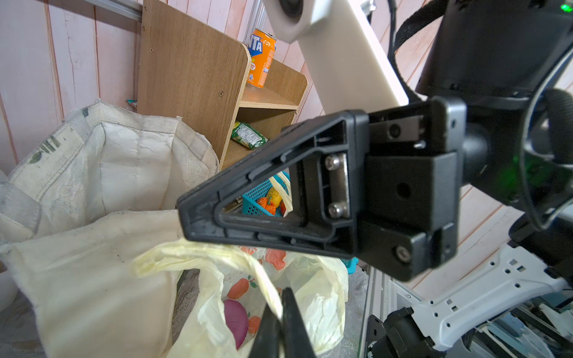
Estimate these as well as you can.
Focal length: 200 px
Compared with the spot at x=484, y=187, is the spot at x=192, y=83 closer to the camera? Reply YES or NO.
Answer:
NO
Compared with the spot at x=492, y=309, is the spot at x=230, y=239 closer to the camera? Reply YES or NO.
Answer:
YES
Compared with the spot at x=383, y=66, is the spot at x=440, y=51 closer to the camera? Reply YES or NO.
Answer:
NO
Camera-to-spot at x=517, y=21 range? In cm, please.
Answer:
roughly 9.9 centimeters
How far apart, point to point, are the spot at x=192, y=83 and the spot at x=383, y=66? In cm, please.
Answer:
roughly 39.0 centimeters
